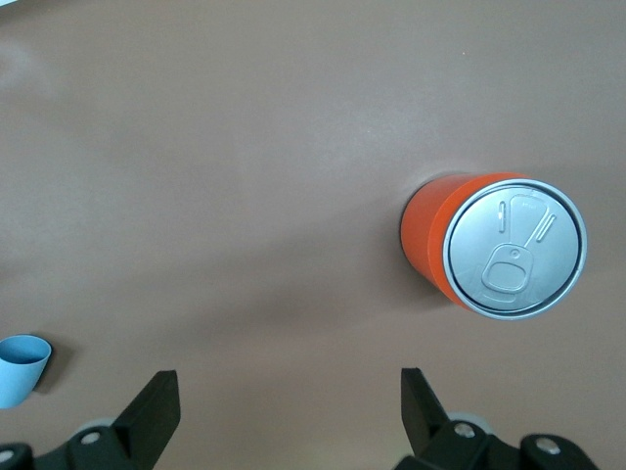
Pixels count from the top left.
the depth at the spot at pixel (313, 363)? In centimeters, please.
approx. 67.7 cm

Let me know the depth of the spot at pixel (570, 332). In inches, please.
approx. 25.6 in

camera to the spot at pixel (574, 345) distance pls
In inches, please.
approx. 25.8 in

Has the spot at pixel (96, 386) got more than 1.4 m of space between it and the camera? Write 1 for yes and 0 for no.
0

